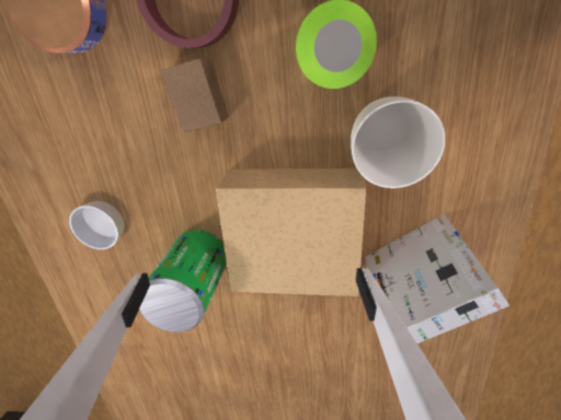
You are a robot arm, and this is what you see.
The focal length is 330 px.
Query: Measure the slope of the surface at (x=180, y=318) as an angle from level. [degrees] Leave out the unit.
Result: 0
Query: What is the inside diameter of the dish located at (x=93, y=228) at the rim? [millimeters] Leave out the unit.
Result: 60
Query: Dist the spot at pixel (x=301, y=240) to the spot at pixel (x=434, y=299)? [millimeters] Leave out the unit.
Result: 137
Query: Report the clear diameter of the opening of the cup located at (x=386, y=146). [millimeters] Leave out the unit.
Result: 72
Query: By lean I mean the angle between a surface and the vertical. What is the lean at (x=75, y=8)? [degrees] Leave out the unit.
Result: 90
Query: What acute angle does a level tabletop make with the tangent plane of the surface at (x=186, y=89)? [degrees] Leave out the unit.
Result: 0
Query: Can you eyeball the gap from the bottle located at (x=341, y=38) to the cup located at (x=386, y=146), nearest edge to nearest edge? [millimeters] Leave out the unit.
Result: 28
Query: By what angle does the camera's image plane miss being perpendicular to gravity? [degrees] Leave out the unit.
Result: 27
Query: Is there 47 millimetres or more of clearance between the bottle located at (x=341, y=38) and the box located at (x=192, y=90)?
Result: yes
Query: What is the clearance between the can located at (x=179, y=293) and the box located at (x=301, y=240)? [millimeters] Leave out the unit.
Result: 16
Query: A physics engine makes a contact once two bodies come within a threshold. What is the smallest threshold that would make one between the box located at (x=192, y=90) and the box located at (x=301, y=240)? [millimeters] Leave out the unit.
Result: 57
